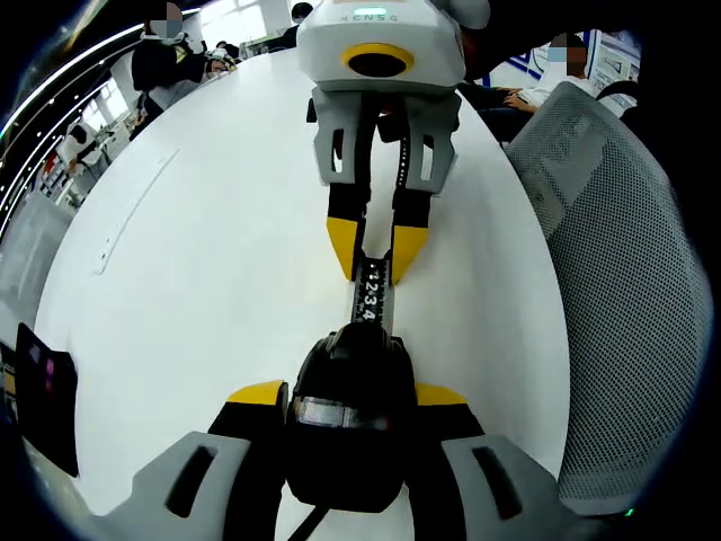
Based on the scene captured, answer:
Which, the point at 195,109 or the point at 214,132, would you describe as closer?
the point at 214,132

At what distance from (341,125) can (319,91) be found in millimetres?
28

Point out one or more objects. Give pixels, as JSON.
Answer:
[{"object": "grey mesh chair", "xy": [608, 282]}]

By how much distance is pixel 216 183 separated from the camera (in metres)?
0.262

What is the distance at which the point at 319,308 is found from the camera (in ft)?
0.574

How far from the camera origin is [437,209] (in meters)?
0.212

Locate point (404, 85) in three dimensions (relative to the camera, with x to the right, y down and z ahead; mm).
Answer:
(26, -97, 91)

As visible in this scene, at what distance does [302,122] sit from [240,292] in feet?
0.947

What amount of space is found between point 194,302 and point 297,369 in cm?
11.8

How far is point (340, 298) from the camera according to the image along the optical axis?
0.178m

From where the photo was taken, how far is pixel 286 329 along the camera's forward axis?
0.169 m

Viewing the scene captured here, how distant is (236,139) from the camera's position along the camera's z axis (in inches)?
12.55

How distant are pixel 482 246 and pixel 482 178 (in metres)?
0.099

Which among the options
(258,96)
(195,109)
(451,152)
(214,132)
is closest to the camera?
(451,152)

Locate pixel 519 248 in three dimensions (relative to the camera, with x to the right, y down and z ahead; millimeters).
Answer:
(156, -25, 186)

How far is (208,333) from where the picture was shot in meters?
0.169

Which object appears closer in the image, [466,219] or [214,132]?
[466,219]

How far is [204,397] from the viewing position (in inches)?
5.60
